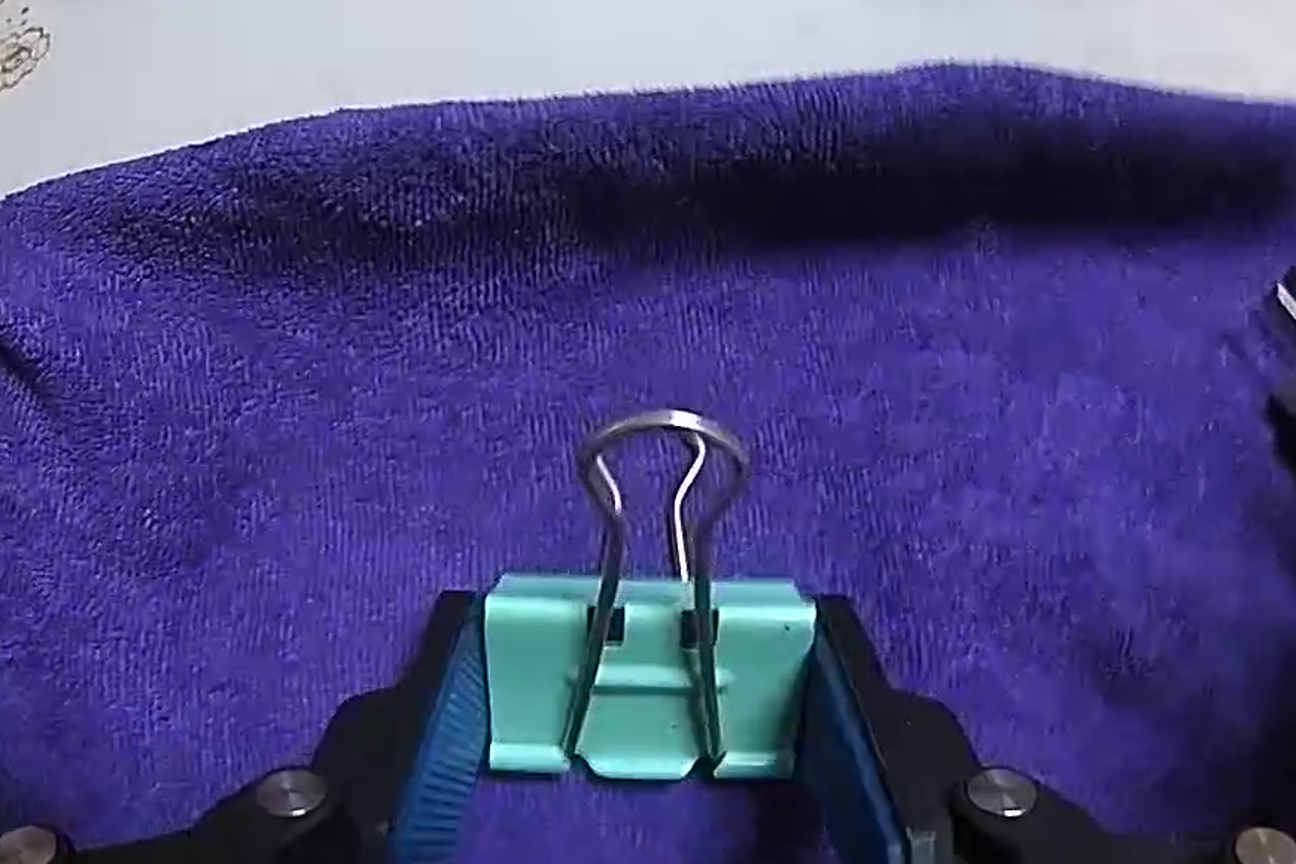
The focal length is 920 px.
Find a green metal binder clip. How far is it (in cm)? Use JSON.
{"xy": [677, 674], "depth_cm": 10.9}
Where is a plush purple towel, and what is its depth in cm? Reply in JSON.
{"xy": [255, 392], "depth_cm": 13.3}
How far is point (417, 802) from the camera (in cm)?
7.7
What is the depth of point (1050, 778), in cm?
11.9
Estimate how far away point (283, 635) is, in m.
0.12
